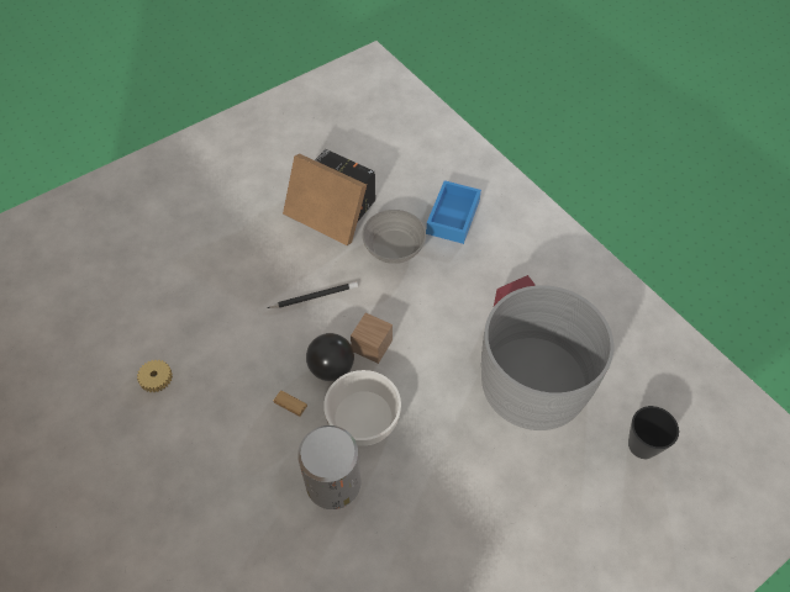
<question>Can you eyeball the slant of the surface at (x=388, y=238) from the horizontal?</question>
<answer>1°</answer>
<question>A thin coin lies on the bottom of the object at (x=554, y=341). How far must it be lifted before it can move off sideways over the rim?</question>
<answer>12.2 cm</answer>
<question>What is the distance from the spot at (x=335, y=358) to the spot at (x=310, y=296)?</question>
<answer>15.7 cm</answer>
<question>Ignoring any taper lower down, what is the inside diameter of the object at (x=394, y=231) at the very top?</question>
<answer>9.7 cm</answer>
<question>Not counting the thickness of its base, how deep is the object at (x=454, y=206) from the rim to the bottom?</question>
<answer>2.3 cm</answer>
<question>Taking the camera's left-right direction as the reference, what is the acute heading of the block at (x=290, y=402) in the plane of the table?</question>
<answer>29°</answer>
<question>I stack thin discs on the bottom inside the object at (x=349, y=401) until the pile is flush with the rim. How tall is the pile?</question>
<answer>4.0 cm</answer>
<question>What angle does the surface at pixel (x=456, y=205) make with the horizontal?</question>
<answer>0°</answer>
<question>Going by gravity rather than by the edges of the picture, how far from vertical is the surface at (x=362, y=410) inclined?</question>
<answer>90°</answer>
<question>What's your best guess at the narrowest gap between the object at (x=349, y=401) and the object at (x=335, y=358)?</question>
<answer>0.5 cm</answer>
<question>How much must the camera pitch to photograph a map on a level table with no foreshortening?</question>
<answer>34°</answer>
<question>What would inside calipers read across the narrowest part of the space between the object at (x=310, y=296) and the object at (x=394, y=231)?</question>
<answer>4.8 cm</answer>
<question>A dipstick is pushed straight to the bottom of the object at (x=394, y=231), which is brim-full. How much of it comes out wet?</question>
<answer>3.1 cm</answer>
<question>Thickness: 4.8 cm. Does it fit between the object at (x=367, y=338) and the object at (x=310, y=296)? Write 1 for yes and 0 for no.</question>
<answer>1</answer>
